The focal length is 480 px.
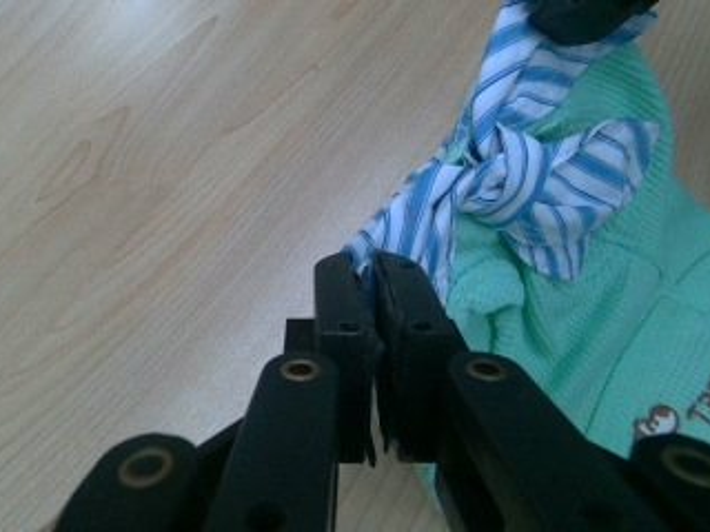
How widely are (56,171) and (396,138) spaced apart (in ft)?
0.521

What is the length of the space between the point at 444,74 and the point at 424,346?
0.681 ft

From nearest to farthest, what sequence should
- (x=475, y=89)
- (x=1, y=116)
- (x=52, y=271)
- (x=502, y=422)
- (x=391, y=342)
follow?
(x=502, y=422) < (x=391, y=342) < (x=475, y=89) < (x=52, y=271) < (x=1, y=116)

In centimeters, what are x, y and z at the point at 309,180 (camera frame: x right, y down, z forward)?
(-2.1, -3.9, 22.0)

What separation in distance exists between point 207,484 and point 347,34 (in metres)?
0.245

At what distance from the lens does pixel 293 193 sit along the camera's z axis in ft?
0.710

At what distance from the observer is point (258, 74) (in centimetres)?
23.9

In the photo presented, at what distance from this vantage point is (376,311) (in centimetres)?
9.9

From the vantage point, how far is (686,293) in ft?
0.711

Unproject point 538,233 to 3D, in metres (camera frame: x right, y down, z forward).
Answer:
(0.048, -0.008, 0.131)

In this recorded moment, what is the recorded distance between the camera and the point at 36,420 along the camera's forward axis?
0.173 metres

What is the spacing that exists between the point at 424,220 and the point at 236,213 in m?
0.128

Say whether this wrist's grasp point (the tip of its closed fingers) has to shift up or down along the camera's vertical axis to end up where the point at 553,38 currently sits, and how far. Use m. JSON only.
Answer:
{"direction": "up", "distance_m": 0.066}

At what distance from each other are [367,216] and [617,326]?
0.111 m

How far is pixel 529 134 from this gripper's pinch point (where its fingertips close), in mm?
59

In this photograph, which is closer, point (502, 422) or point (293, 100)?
point (502, 422)

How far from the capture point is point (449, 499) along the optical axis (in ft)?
0.235

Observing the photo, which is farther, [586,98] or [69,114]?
[69,114]

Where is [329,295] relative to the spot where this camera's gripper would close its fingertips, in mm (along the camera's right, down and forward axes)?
(-4, -2, -24)

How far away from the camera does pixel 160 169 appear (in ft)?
0.705

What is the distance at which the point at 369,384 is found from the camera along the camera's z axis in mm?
82

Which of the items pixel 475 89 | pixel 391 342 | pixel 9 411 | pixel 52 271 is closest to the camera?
pixel 391 342

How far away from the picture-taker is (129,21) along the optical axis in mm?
244

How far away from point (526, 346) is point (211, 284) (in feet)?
0.421

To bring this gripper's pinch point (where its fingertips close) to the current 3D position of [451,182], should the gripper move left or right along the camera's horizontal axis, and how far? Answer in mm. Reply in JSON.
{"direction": "right", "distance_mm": 21}

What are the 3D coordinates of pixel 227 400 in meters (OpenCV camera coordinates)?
(-0.049, 0.052, 0.182)

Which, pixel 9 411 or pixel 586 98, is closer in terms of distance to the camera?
pixel 586 98
